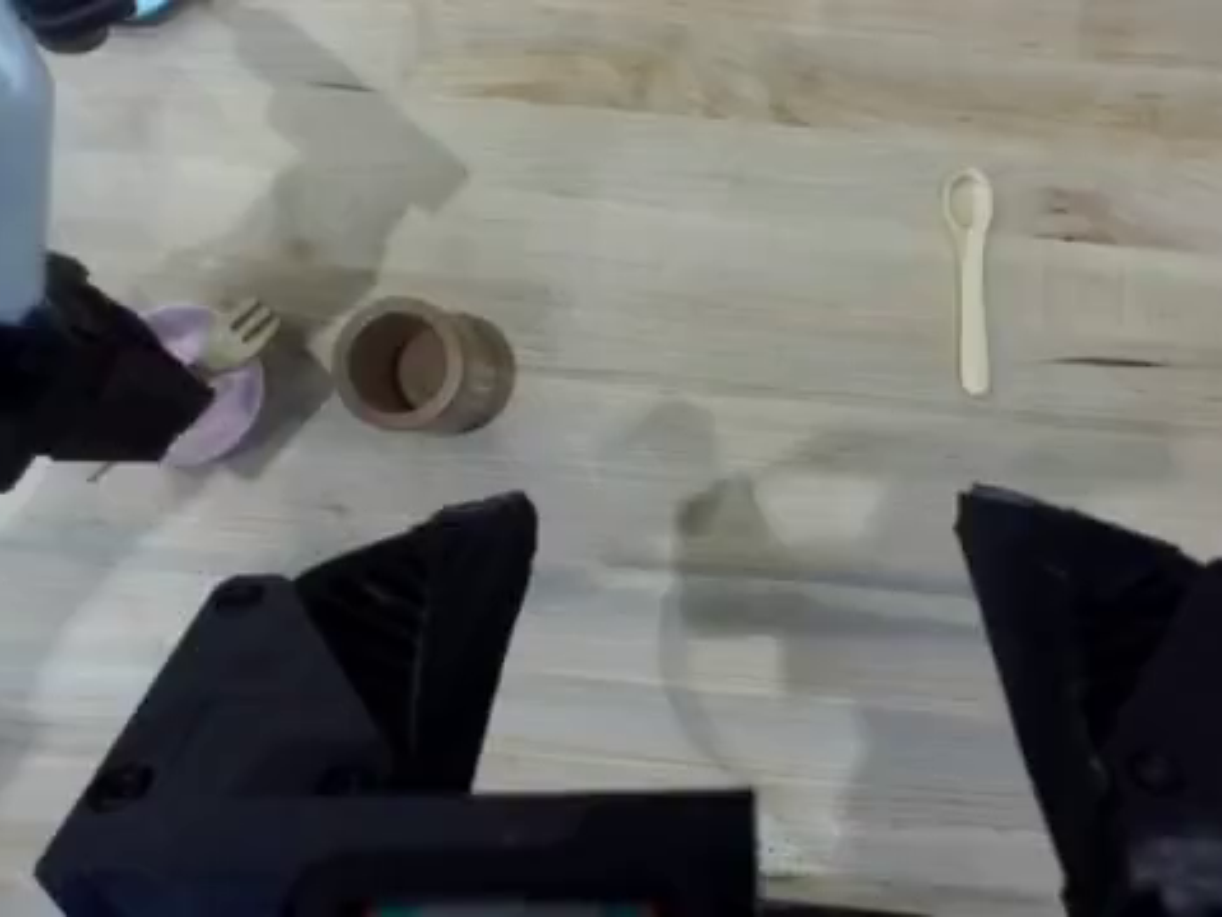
How far does the cup extend at its longest? Use a full sentence.
Lengthwise, the cup comes in at around 0.084 meters.
What's the straight distance from the spoon near (968, 268) over to the cup near (421, 365)? Use a full sentence.
The straight-line distance between the spoon and the cup is 0.269 meters.
Tell me the width of the cup in the real world. Use a full sentence.
The span of the cup from edge to edge is 0.055 meters.
